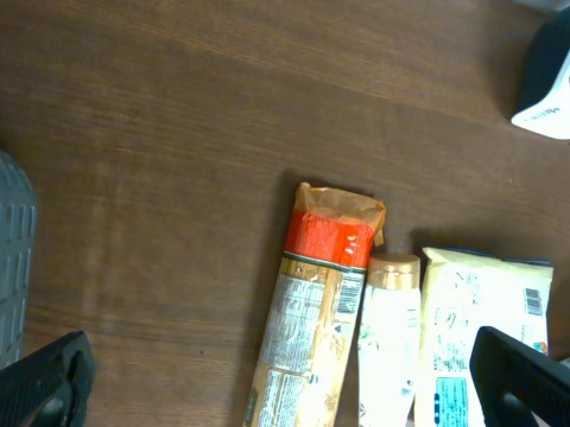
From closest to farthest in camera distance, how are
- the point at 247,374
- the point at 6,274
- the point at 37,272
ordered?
the point at 6,274 → the point at 37,272 → the point at 247,374

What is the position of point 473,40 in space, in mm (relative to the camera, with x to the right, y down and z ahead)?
(208, -191, 422)

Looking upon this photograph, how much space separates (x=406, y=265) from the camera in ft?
1.173

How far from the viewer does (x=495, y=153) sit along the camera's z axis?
42.9cm

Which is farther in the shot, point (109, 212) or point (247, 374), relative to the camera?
point (247, 374)

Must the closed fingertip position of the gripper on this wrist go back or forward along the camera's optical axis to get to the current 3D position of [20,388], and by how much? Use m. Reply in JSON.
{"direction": "back", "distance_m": 0.021}

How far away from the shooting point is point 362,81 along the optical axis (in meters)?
0.393

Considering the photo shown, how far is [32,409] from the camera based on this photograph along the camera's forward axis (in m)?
0.077

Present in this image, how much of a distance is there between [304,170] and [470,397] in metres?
0.280

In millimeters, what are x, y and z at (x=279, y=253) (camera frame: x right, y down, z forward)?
(-5, 38, 374)

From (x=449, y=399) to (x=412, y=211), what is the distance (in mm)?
189

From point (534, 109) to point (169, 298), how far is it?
16.24 inches

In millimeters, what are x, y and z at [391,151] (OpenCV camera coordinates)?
(110, -65, 400)

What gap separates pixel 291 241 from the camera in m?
0.353

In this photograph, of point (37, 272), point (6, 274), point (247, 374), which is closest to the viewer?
point (6, 274)

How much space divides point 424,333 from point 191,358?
0.226 meters

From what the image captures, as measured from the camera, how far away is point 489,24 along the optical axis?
42.7 centimetres

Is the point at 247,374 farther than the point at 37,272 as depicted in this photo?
Yes

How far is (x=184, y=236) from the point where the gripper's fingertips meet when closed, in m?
0.274

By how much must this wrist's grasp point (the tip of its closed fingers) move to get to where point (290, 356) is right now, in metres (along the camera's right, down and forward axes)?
(0.006, 0.093, 0.247)

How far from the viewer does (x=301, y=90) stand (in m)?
0.378

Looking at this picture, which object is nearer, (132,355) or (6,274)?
(6,274)

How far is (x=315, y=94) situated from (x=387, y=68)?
85mm

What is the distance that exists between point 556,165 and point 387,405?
33.6 cm

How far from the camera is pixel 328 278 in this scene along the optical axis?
348 millimetres

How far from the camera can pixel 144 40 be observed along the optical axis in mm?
345

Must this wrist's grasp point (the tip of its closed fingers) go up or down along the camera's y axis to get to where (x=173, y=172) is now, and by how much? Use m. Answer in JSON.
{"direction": "up", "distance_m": 0.071}
